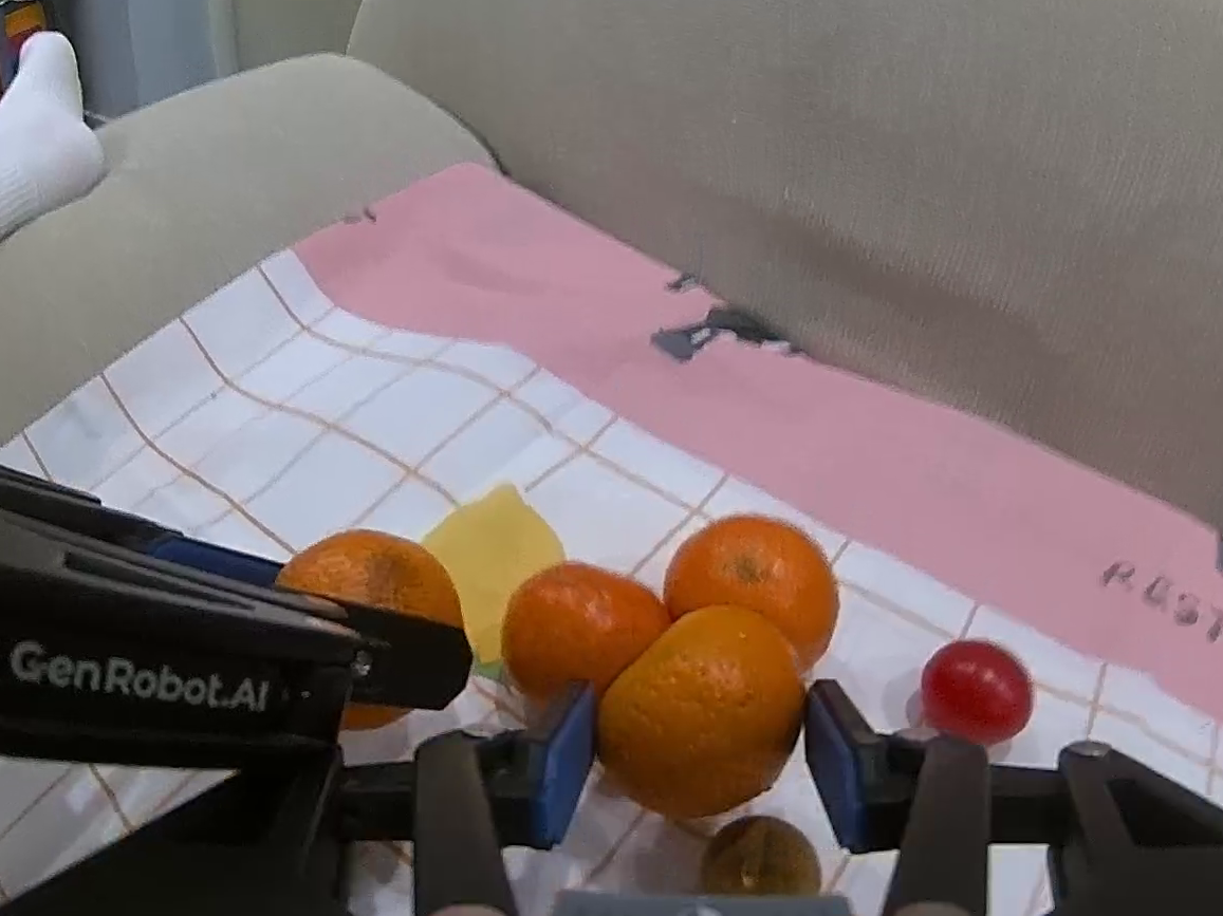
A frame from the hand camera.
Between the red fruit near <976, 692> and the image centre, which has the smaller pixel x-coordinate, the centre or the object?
The centre.
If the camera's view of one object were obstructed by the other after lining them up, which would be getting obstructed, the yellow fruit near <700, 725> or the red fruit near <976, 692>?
The red fruit.
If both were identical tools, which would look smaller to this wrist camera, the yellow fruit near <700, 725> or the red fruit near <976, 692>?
The red fruit.
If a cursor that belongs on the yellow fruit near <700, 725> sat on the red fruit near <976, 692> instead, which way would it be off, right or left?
Right.
